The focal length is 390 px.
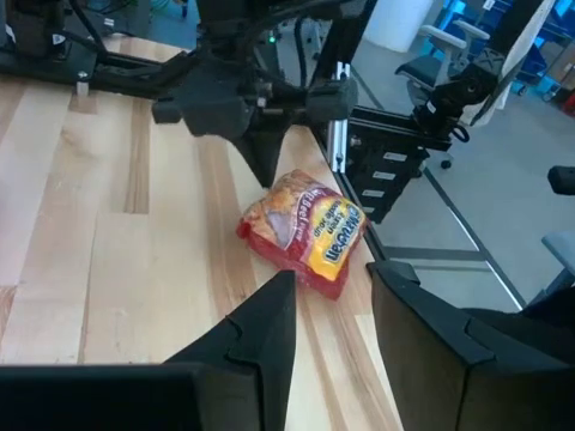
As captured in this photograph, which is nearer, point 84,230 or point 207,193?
point 84,230

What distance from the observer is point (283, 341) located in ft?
0.253

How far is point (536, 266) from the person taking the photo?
2.142 m

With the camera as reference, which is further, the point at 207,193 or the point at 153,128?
the point at 153,128

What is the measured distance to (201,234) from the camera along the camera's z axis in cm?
37.2

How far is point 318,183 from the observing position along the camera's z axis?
41.7 cm

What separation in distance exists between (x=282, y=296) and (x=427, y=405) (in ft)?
0.117

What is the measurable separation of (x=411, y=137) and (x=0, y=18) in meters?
0.601

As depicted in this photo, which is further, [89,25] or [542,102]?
[542,102]

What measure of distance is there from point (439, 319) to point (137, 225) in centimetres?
32.7

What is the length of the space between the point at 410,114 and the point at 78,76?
0.540 meters

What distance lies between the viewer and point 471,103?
630 mm

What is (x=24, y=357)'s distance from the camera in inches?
9.78

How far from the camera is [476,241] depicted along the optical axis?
214.6 centimetres

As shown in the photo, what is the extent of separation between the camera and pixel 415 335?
7.6 centimetres

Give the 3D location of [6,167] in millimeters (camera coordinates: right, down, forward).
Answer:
(-252, -44, 357)

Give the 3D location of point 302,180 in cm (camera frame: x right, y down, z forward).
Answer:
(1.7, -3.8, 41.9)
